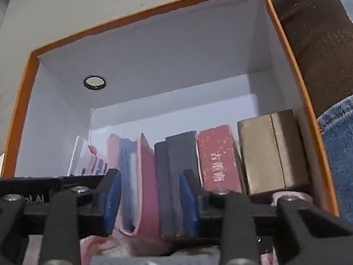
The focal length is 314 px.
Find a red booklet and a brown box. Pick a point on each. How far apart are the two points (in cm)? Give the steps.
Red booklet: pixel (219, 158), depth ≈ 18.1 cm
Brown box: pixel (276, 151), depth ≈ 19.3 cm
Difference across the image ≈ 4.2 cm
Depth difference = 19.3 − 18.1 = 1.2 cm
Distance = √(difference across the image² + depth difference²) = √(4.2² + 1.2²) = 4.4 cm
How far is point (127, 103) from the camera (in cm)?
33.8
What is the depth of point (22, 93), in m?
0.248
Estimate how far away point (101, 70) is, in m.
0.294
